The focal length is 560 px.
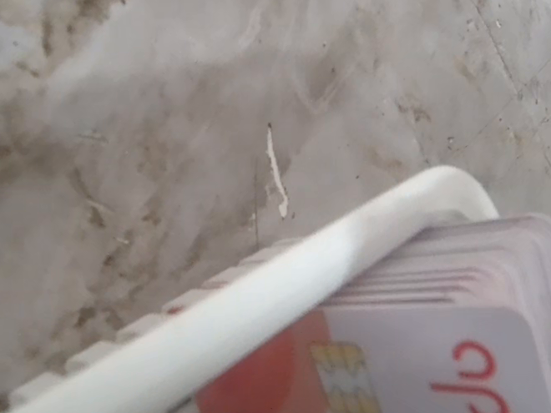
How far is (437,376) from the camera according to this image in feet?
0.24

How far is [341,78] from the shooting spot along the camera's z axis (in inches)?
5.66

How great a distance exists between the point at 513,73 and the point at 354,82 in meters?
0.09

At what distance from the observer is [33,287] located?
0.289 feet

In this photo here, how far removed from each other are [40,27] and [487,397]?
85 millimetres

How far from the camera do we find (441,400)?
74 millimetres

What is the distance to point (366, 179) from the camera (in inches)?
5.82

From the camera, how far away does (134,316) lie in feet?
0.33

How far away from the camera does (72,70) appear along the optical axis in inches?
3.73

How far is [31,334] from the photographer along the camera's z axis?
3.44 inches

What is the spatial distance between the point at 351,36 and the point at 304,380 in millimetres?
90

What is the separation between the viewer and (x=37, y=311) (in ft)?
0.29

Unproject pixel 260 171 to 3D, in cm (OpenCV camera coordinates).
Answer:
(-0.4, -0.7, 12.3)

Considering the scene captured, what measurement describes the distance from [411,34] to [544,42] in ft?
0.30

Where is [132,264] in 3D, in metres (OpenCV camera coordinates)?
(-0.026, 0.010, 0.100)

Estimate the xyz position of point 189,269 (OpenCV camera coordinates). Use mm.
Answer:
(-17, 12, 109)
